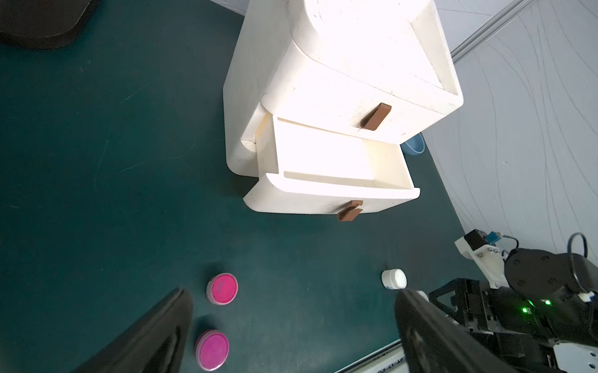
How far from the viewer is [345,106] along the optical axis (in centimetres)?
24.0

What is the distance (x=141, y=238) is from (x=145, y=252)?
16 mm

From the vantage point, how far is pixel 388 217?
1.676 ft

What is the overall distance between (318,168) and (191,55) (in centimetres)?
32.1

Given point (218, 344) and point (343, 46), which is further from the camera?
point (218, 344)

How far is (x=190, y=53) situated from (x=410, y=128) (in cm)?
40.9

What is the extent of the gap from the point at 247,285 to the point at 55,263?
0.682ft

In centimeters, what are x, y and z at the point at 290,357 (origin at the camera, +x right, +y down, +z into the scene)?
(-1.2, 22.3, 30.1)

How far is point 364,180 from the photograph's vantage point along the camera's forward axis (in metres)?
0.357

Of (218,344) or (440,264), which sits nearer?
(218,344)

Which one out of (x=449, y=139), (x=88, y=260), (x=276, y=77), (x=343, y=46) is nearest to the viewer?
(x=343, y=46)

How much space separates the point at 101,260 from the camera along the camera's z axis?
0.236m

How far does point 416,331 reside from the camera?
3.26 inches

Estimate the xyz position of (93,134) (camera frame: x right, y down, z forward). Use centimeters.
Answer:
(-26.9, -6.3, 27.1)

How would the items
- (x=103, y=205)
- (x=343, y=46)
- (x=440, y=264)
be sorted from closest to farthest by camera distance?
1. (x=343, y=46)
2. (x=103, y=205)
3. (x=440, y=264)

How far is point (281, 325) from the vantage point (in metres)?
0.309

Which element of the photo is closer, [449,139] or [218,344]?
[218,344]

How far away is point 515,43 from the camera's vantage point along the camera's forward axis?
0.619 metres

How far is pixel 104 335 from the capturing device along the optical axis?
8.60 inches

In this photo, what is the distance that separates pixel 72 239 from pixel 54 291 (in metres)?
0.048

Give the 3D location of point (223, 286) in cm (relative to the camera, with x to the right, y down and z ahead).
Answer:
(-9.2, 11.4, 26.1)

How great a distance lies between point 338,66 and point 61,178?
12.96 inches

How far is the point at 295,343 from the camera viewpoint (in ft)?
1.018
